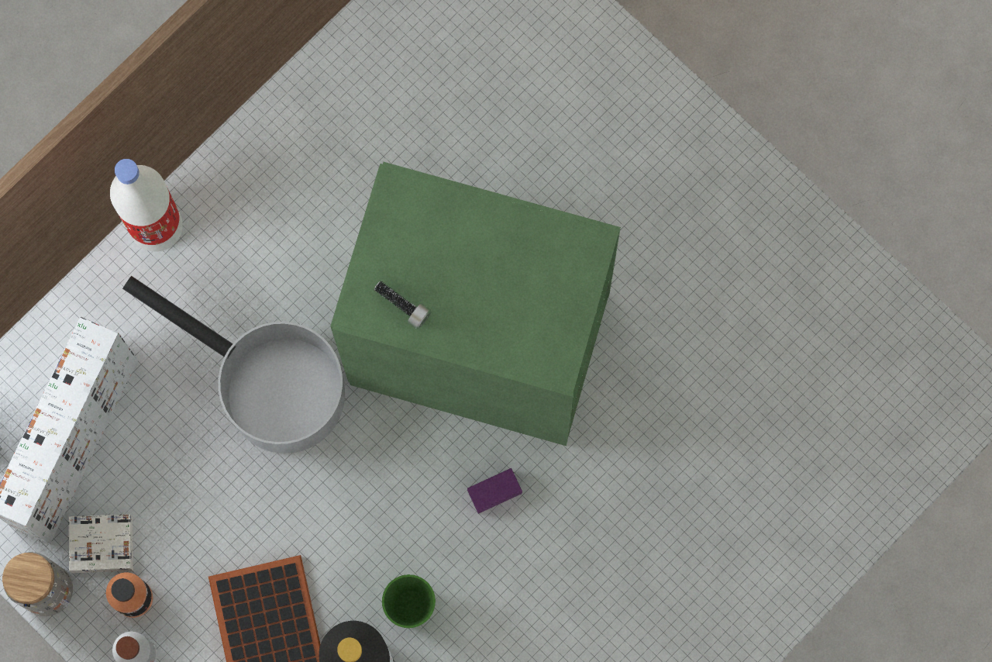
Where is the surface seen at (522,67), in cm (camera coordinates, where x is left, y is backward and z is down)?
(-3.8, -384.5, -37.7)

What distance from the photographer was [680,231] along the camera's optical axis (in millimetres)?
3795

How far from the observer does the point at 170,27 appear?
3723mm

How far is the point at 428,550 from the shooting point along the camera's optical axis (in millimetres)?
3705

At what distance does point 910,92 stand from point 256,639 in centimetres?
153.2

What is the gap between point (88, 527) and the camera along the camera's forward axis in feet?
12.098

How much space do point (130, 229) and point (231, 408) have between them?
286 millimetres

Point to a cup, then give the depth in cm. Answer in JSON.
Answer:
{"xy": [408, 601], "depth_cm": 368.7}

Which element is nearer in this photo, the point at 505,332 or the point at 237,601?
the point at 505,332

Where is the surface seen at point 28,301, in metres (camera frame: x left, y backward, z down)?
(0.718, -4.121, -0.045)

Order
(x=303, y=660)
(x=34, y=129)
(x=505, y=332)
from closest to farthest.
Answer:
(x=505, y=332)
(x=303, y=660)
(x=34, y=129)

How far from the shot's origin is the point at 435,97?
383.7 cm

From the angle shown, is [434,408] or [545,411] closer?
[545,411]

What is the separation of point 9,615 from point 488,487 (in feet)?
3.308

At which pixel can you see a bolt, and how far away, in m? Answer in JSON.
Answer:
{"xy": [404, 305], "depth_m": 3.361}

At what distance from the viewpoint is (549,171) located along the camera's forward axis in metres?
3.814

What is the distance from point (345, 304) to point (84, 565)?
1.942 feet

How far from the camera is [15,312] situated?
411.0 cm

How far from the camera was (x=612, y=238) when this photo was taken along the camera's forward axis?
3.399 meters
